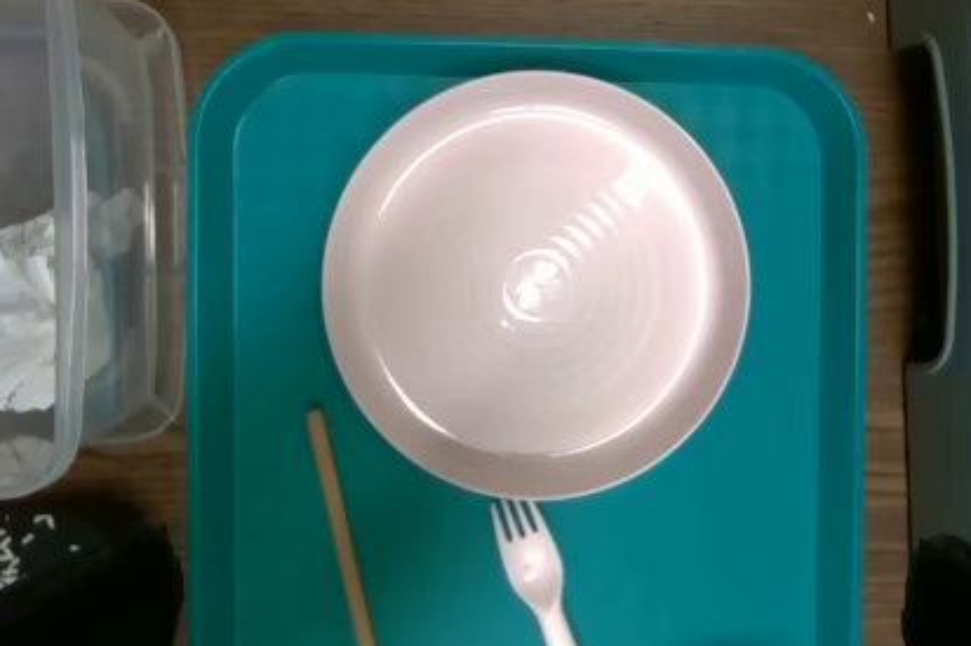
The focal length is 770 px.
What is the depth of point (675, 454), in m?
0.36
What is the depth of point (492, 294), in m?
0.35
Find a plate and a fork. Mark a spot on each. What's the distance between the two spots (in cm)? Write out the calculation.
Plate: at (539, 276), depth ≈ 34.9 cm
Fork: at (530, 550), depth ≈ 34.7 cm
Difference in the image plane ≈ 12.5 cm
Depth difference = 34.9 - 34.7 = 0.2 cm
Straight-line distance = √(difference in the image plane² + depth difference²) = √(12.5² + 0.2²) = 12.5 cm
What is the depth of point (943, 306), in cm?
35.7
